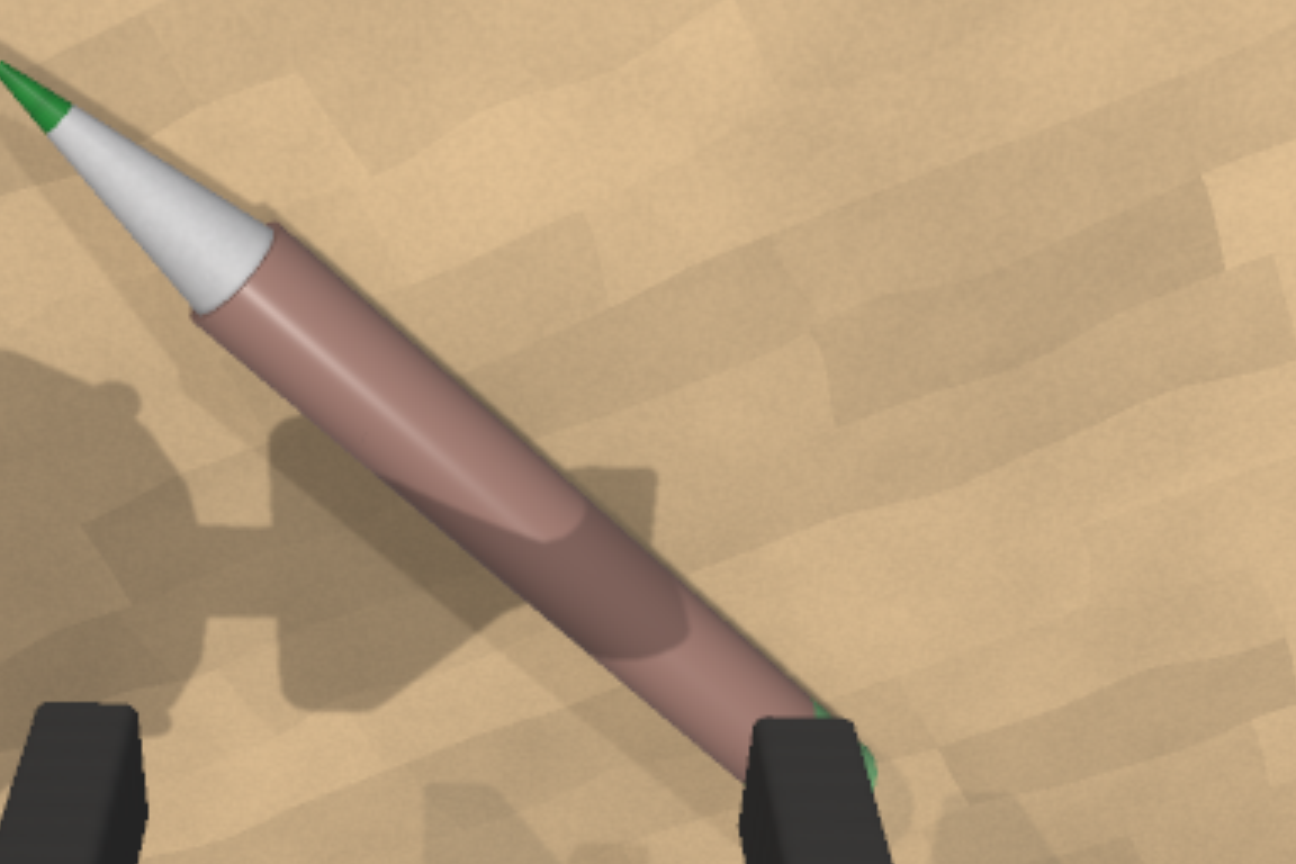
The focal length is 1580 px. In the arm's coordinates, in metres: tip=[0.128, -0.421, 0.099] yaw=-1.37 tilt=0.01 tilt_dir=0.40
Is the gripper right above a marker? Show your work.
Marker: at (430, 440)
Spot straight below the gripper: (450, 501)
Gap right in the picture ≈ -0.003 m
Gap up in the picture ≈ 0.017 m
Picture right, in the arm's axes = (cos(yaw), sin(yaw)) = (cos(-1.37), sin(-1.37)) = (0.199, -0.980)
Picture up, in the arm's axes = (-sin(yaw), cos(yaw)) = (0.980, 0.199)
Move = gap right × picture right + gap up × picture up = -0.003 × (0.199, -0.980) + 0.017 × (0.980, 0.199) = (0.016, 0.006) m
Goal = tip + move = (0.128, -0.421) + (0.016, 0.006) = (0.144, -0.415) m
Length of the move = √(0.016² + 0.006²) = 0.017 m
Lined up (within 0.02 m)? 0.017 < 0.02, so yes
